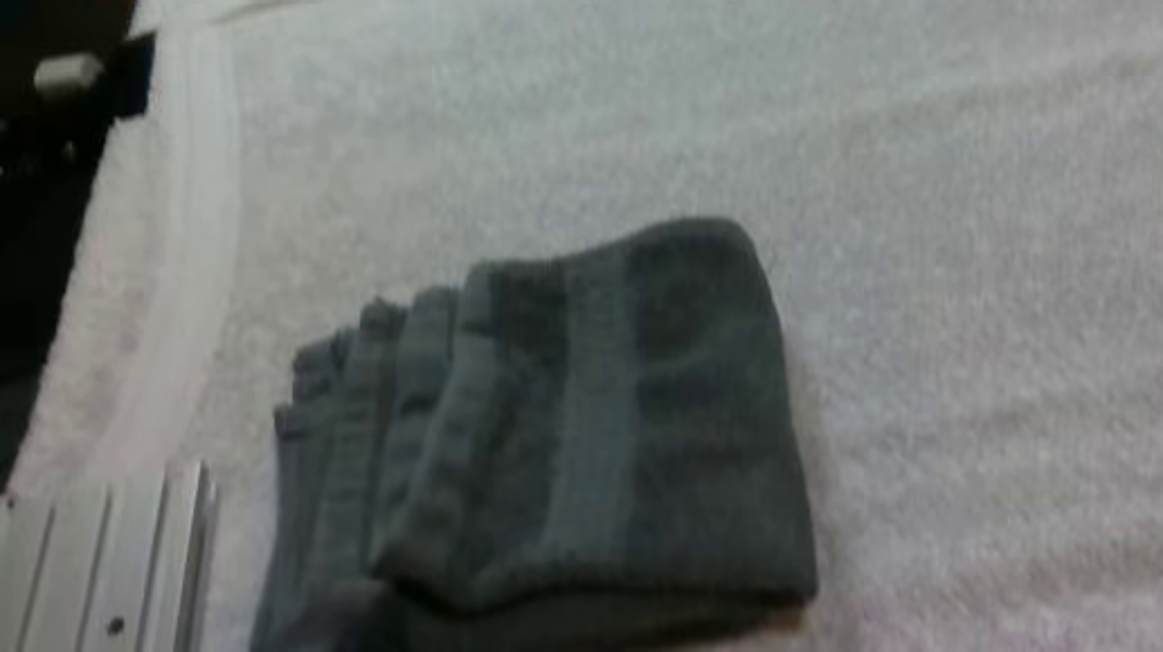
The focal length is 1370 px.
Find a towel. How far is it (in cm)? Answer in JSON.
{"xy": [543, 459], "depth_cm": 43.3}
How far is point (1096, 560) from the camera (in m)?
0.418
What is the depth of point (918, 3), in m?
0.651
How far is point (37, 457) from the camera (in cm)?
51.3
